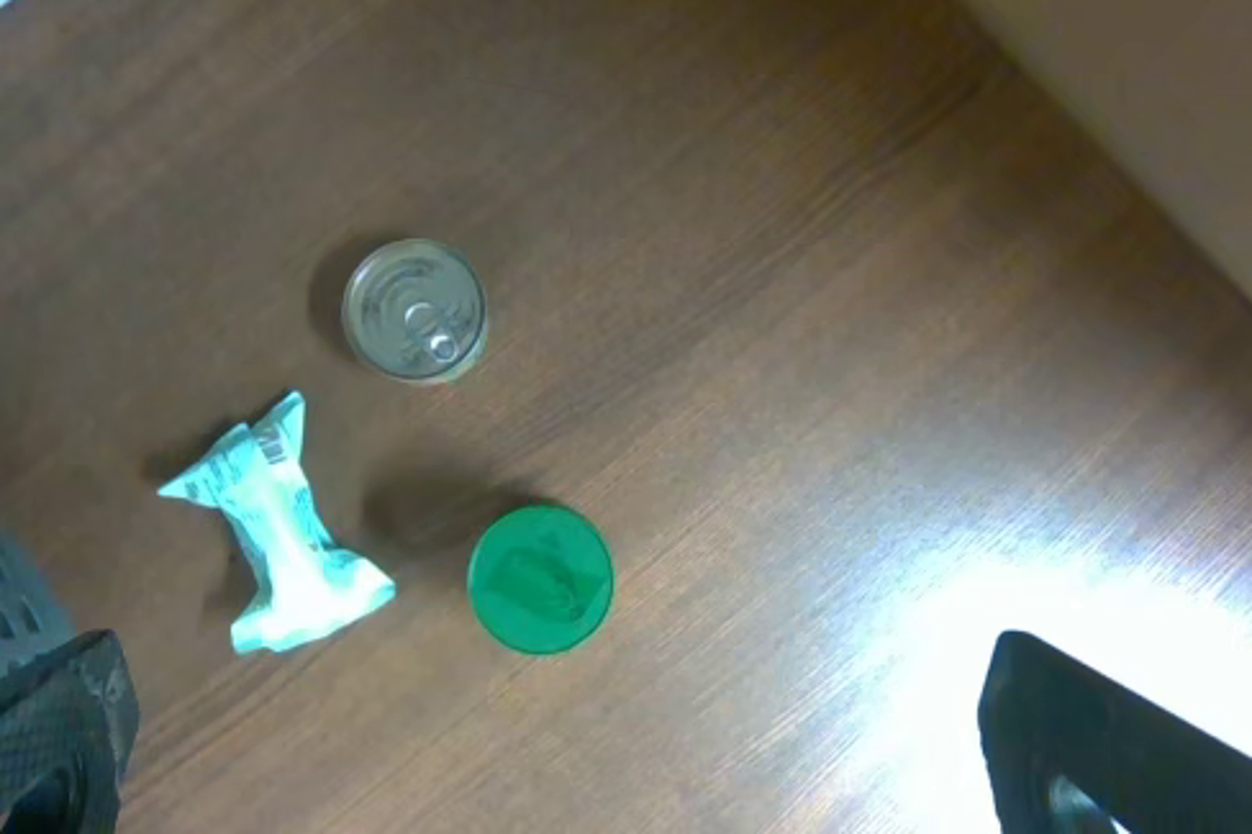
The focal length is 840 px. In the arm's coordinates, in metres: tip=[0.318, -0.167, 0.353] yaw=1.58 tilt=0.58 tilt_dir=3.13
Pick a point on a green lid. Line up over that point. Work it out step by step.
Green lid: at (545, 568)
Spot straight below the gripper: (555, 545)
Error right in the picture ≈ -0.004 m
Error up in the picture ≈ -0.011 m
Picture right, in the arm's axes = (cos(yaw), sin(yaw)) = (cos(1.58), sin(1.58)) = (-0.009, 1.000)
Picture up, in the arm's axes = (-sin(yaw), cos(yaw)) = (-1.000, -0.009)
Move = error right * picture right + error up * picture up = -0.004 * (-0.009, 1.000) + (-0.011) * (-1.000, -0.009) = (0.011, -0.004) m
Goal = tip + move = (0.318, -0.167) + (0.011, -0.004) = (0.329, -0.171) m
Length of the move = sqrt(0.011^2 + (-0.004)^2) = 0.012 m
Lined up before moving (within 0.02 m)? 0.012 < 0.02, so yes
